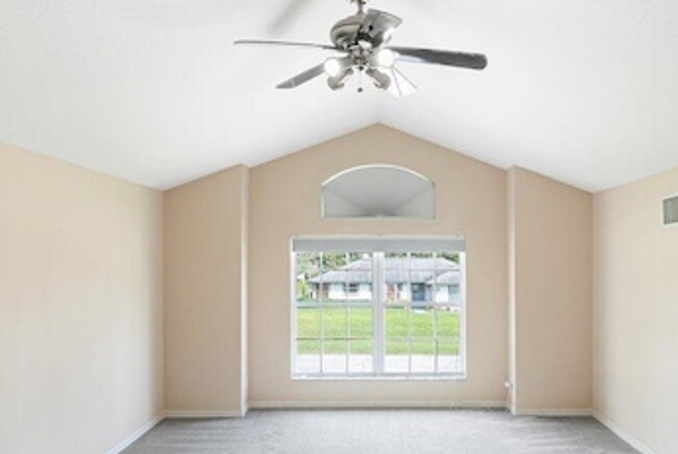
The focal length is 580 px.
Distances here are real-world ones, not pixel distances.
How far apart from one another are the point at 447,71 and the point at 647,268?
228cm

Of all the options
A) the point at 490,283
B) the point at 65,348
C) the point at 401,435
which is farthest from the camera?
the point at 490,283

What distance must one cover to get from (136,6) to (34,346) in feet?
7.23

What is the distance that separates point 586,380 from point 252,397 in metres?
3.40

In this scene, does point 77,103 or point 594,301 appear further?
point 594,301

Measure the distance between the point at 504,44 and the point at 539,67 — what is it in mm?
305

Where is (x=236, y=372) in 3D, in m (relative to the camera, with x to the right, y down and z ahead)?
(-1.01, 1.45, 5.63)

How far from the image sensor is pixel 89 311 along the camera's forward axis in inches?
165

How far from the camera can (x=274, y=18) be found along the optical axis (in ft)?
9.51

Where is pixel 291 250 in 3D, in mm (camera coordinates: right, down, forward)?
(-493, 259, 6052)

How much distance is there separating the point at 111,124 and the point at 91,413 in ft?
6.94

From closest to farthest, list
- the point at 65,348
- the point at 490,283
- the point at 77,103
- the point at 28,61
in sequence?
the point at 28,61 < the point at 77,103 < the point at 65,348 < the point at 490,283

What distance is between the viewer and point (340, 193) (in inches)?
241

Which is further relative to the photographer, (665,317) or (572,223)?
(572,223)

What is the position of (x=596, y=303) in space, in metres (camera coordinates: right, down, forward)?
(2.53, 0.76, 5.61)

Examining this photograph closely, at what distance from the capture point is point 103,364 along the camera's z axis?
14.4ft

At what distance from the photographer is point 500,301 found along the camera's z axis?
5982 mm

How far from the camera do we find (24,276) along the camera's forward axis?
3404mm

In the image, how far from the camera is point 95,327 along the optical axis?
4.27 m

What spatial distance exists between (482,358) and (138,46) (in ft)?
15.1

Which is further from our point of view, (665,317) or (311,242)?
(311,242)

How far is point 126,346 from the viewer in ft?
15.8

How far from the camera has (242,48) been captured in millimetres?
3160
